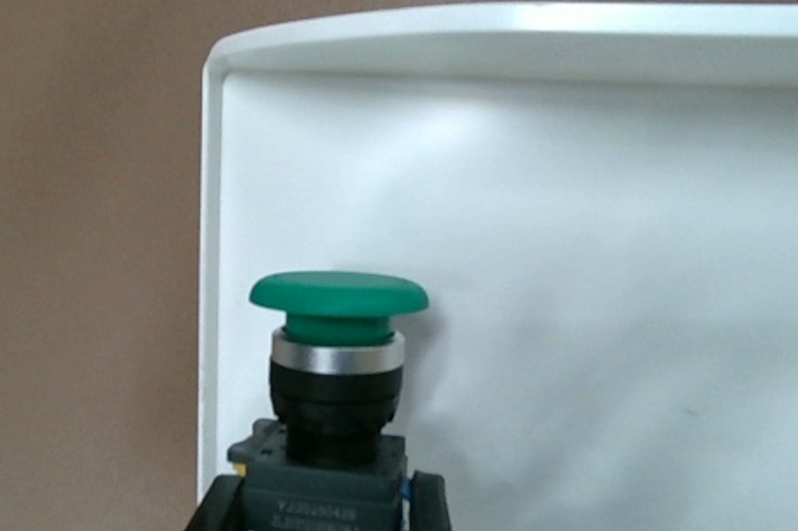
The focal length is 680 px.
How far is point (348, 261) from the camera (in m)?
0.213
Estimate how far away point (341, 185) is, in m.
0.211
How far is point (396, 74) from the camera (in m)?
0.201
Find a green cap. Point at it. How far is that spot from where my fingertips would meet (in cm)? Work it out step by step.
Where the fingertips would meet: at (330, 516), depth ≈ 16.4 cm
Green cap: at (333, 308), depth ≈ 14.6 cm
Ahead = object depth - fingertip depth = 14.6 - 16.4 = -1.8 cm
Right of the fingertips ≈ 0.2 cm
Down from the fingertips ≈ -5.1 cm
Straight-line distance = √(ahead² + right² + down²) = √((-1.8)² + 0.2² + (-5.1)²) = 5.4 cm
